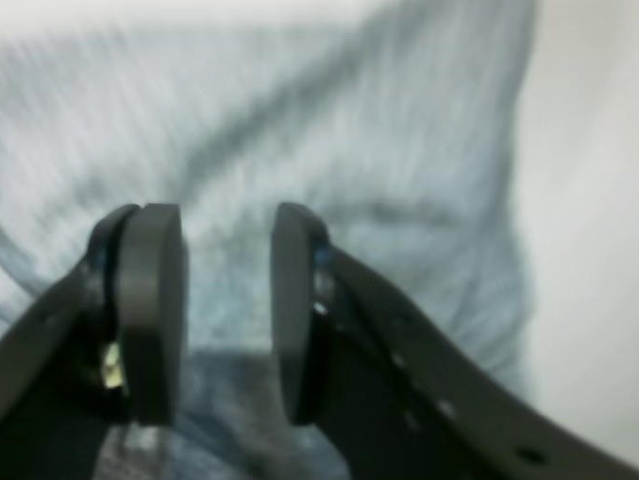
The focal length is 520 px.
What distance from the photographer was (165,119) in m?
0.13

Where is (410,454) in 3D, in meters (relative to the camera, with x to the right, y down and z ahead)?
(0.011, 0.028, 0.067)

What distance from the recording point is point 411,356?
74 mm

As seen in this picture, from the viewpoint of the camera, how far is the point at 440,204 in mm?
135

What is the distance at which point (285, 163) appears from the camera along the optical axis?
0.13m

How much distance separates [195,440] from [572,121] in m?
0.12

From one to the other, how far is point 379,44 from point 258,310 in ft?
0.24

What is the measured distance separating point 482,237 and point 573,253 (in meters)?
0.02

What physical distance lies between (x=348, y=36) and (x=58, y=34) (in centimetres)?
7.1

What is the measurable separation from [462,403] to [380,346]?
0.050 ft

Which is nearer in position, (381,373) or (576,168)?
(381,373)

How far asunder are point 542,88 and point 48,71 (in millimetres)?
122

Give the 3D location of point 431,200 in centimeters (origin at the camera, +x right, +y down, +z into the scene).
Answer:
(2.7, -0.9, 13.5)

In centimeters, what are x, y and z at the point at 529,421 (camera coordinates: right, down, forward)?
(2.4, 2.1, 6.3)

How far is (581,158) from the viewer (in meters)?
0.14

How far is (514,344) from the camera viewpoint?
136 mm

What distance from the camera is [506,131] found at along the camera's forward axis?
13.8cm

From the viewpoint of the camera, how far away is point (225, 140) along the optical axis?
0.421ft

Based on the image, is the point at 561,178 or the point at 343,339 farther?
the point at 561,178

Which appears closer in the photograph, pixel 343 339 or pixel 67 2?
pixel 343 339

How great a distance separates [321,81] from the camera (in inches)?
5.21
